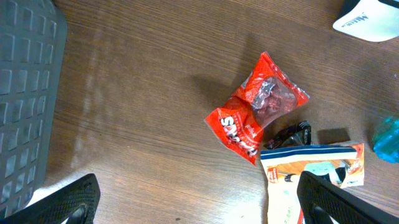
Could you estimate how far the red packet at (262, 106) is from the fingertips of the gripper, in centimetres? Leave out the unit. 24.1
